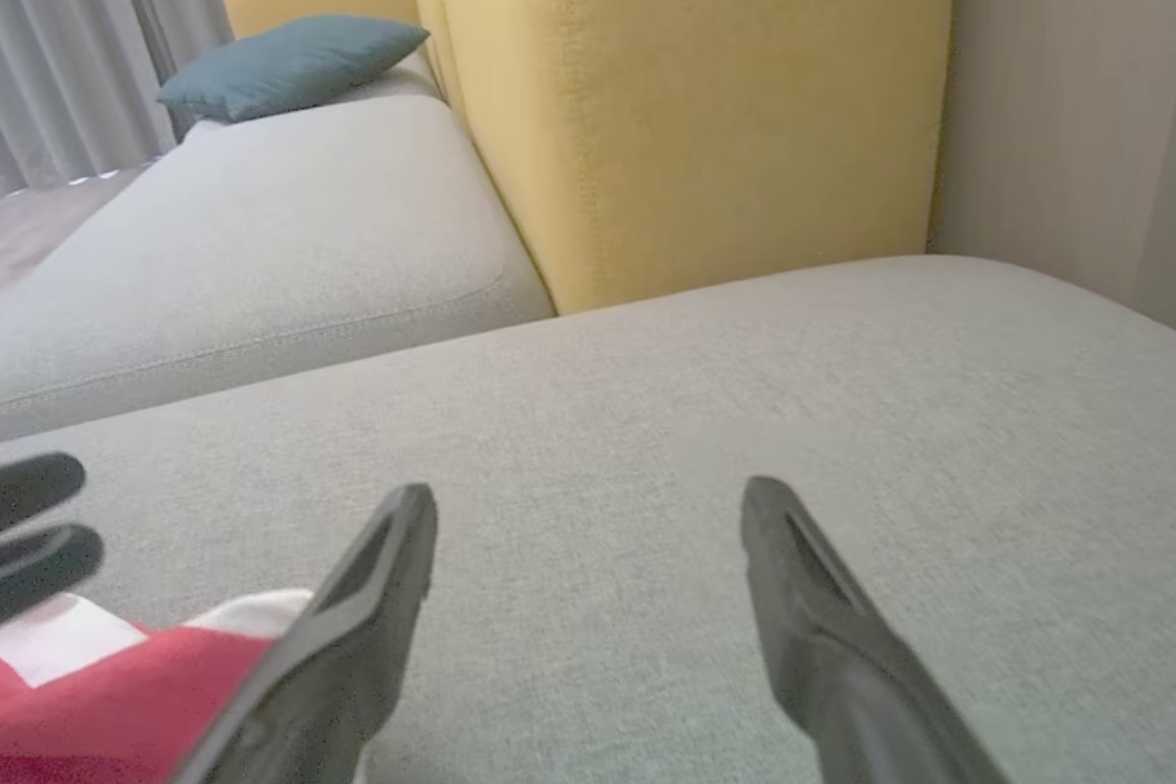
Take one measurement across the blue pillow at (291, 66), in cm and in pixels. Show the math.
Physical size ≈ 53.8 cm
Edge pixels: (180, 106), (412, 25)
Apparent size = √((412 - 180)² + (106 - 25)²) = 246 px
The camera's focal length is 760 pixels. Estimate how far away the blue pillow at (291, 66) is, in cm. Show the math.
Distance = focal length · physical size / apparent size = 760 · 53.8 / 246 = 166.2 cm
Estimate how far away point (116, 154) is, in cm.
336.6
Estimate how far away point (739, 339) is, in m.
0.402
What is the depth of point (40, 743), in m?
0.176
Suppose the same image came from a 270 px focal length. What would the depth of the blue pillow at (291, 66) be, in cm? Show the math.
Distance = focal length · physical size / apparent size = 270 · 53.8 / 246 = 59.0 cm
